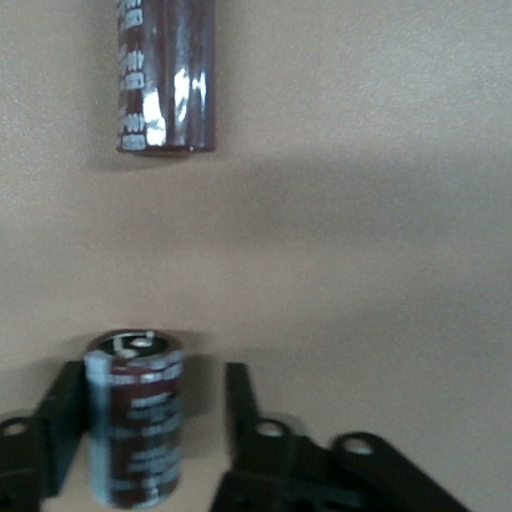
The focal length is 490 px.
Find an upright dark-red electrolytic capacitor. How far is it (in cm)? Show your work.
Location: (134, 437)
Edge pixels: (90, 419), (181, 419)
Size in pixels = 181 - 90 = 91 px
Physical size ≈ 2.8 cm
Distance = focal length * physical size / size in pixels = 490 * 2.8 / 91 = 15.1 cm
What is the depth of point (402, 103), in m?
0.161
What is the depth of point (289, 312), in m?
0.168
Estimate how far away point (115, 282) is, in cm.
16.3
